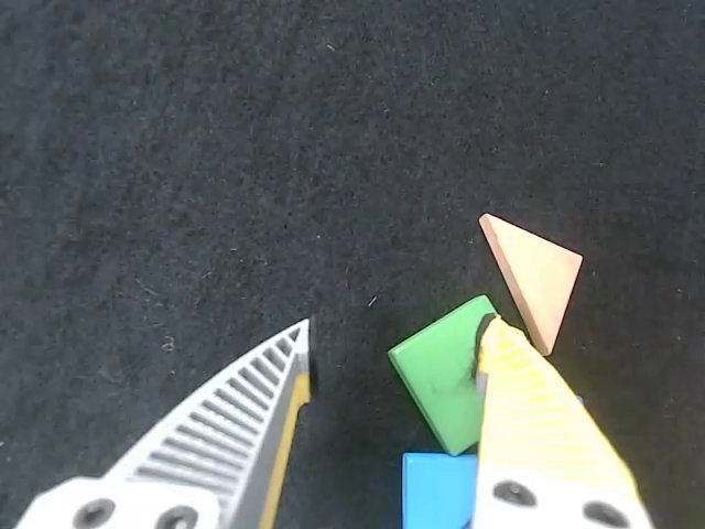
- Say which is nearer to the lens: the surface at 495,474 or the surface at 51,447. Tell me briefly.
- The surface at 495,474 is nearer.
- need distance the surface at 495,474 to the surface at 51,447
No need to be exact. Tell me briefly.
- The distance is about 5 inches.
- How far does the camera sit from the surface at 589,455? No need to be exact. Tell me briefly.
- Roughly 3 inches from the viewpoint.
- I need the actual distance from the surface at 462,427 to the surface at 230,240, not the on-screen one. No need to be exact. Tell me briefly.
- I'd say 4 inches.
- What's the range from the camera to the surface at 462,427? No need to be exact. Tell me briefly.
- 6 inches.
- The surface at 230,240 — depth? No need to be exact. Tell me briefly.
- Looks like 6 inches.
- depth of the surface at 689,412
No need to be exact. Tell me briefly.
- About 6 inches from the camera.
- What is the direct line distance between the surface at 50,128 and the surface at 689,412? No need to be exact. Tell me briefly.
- 9 inches
